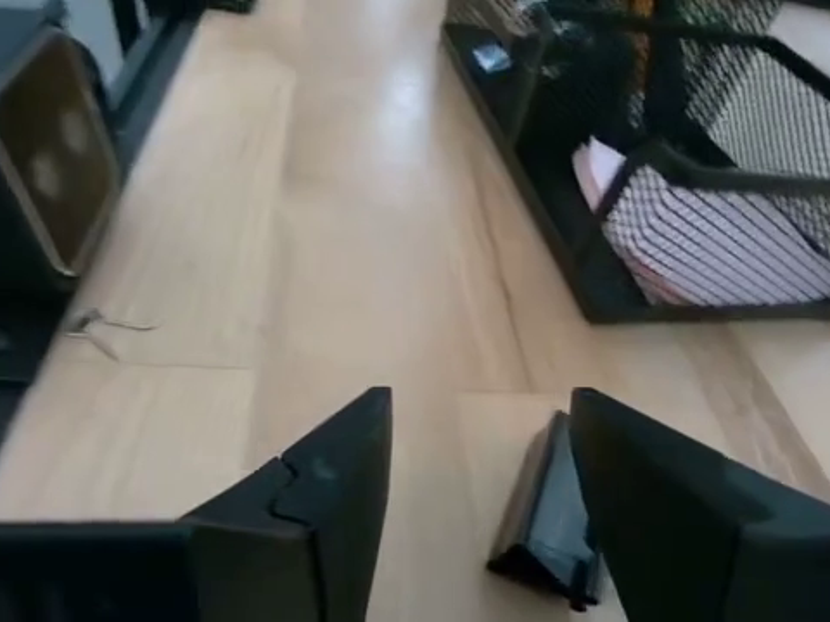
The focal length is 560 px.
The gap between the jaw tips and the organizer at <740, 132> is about 195 millimeters.
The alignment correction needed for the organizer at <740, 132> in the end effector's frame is 120 millimeters right and 46 millimeters up.
